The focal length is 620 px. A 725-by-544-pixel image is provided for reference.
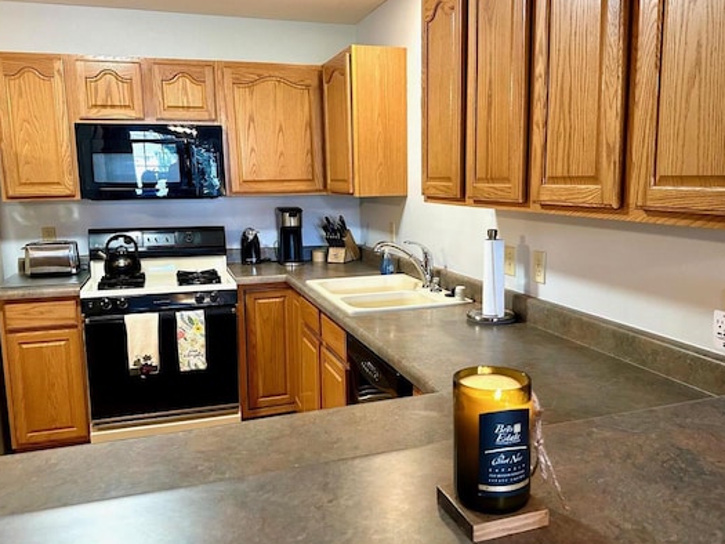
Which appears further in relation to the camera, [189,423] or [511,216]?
[189,423]

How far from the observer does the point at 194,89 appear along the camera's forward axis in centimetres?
346

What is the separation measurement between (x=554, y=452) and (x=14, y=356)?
2912 mm

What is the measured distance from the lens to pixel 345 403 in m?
2.36

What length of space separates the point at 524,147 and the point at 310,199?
101 inches

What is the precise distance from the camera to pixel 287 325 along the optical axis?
133 inches

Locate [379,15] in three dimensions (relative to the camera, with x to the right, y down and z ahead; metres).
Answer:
(0.10, -1.47, 3.56)

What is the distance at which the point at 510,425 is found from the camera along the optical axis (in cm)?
70

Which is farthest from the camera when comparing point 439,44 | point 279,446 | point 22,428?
point 22,428

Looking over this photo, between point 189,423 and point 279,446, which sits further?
point 189,423

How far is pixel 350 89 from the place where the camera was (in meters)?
3.17

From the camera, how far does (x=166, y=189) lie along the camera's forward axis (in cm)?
341

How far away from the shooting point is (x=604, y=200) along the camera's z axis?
134 centimetres

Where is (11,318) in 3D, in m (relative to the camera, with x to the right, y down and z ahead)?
(-1.69, 0.22, 3.04)

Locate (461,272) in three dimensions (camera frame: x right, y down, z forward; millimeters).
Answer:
(441, 3, 2738)

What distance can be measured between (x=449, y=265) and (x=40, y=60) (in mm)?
2324

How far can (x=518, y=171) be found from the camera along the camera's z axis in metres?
1.68

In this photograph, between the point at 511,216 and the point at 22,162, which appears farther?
the point at 22,162

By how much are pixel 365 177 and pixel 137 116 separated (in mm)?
1287

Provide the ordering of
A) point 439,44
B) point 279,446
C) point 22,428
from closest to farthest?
point 279,446 → point 439,44 → point 22,428

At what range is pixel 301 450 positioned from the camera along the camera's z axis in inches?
47.6

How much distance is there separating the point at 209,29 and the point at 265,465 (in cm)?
324

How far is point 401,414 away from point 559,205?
65 centimetres
